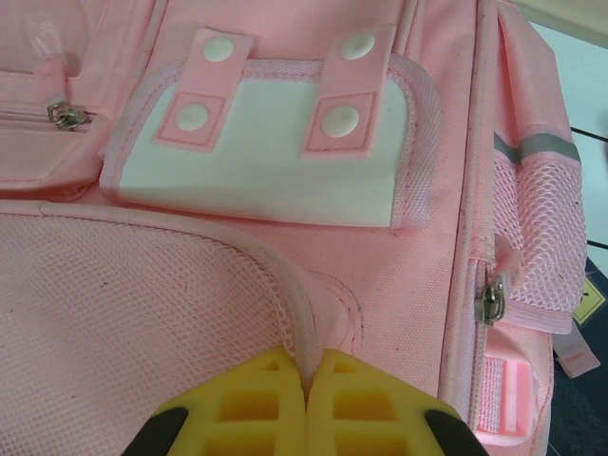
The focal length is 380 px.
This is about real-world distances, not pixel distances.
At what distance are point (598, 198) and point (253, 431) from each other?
0.37 meters

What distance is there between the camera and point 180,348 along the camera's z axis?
0.10 m

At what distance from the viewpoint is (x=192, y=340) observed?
0.10 m

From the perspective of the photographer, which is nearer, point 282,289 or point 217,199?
point 282,289

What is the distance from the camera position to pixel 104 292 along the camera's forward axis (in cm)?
10.6

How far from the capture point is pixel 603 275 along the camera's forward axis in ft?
0.92

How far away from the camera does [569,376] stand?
26.1 centimetres

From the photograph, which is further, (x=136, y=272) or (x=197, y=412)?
(x=136, y=272)

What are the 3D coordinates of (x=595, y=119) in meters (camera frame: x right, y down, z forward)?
(0.264, -0.100, 0.335)

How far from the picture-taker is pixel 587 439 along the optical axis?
0.26 m

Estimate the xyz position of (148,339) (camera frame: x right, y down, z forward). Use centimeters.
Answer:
(-4.1, 2.9, 10.1)

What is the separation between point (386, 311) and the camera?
0.397 feet

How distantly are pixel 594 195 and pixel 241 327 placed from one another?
0.35 m

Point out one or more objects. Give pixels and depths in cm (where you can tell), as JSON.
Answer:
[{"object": "fine mesh pocket", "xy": [124, 314]}, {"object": "bag", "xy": [399, 286], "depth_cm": 12.2}]

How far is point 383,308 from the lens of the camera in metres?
0.12

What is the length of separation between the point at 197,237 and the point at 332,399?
0.06 meters

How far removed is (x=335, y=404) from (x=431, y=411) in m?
0.02

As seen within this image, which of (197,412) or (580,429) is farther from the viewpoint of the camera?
(580,429)
